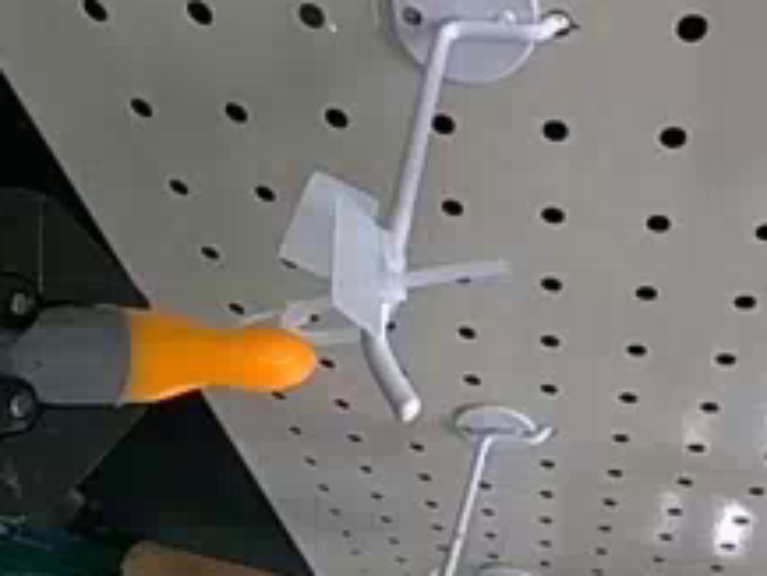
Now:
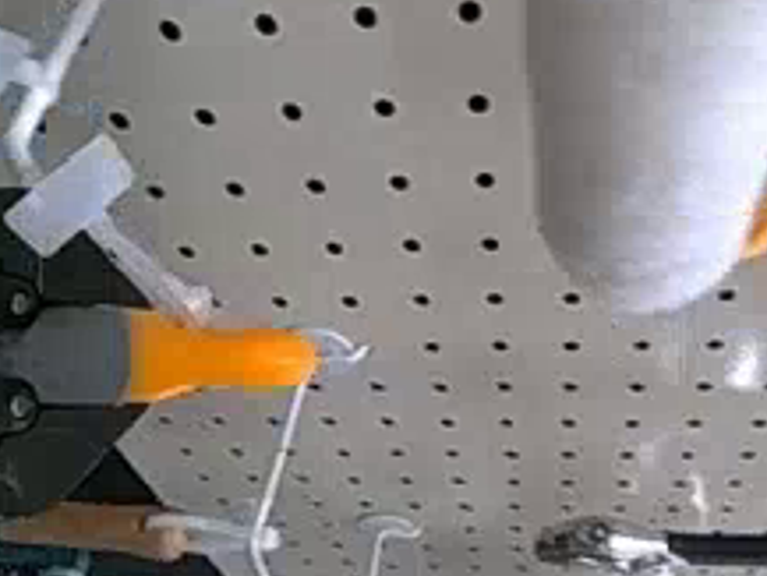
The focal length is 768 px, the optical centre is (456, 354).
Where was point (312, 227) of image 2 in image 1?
[533, 320]
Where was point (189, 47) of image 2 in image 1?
[459, 144]
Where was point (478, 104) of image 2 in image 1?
[763, 231]
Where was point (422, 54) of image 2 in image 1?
[721, 180]
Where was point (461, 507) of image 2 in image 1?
[593, 571]
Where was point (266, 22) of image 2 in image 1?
[551, 127]
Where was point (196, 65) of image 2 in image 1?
[460, 161]
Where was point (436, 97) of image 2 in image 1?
[720, 221]
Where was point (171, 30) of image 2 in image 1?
[442, 123]
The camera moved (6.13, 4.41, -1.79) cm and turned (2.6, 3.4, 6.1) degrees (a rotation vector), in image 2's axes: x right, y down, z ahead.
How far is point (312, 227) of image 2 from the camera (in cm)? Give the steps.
In image 1: (533, 320)
Lens distortion: small
With the camera's turn undone = (533, 320) rotated by (-2.6, -3.4, -6.1) degrees = (485, 349)
Shift in x = 485 - 312 = 173 px
Pixels from centre = 485 - 456 = 29 px
Depth = (focal length * move right - pixels from centre * move ahead) / shift = (768 * 6.13 - 29 * (-1.79)) / 173 = (4707.84 - (-51.91)) / 173 = 4759.75 / 173 = 27.5 cm
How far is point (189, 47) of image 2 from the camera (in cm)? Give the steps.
In image 1: (459, 144)
Lens distortion: small
With the camera's turn undone = (459, 144) rotated by (-2.6, -3.4, -6.1) degrees = (393, 184)
Shift in x = 393 - 189 = 204 px
Pixels from centre = 393 - 456 = -63 px
Depth = (focal length * move right - pixels from centre * move ahead) / shift = (768 * 6.13 - (-63) * (-1.79)) / 204 = (4707.84 - 112.77) / 204 = 4595.07 / 204 = 22.5 cm
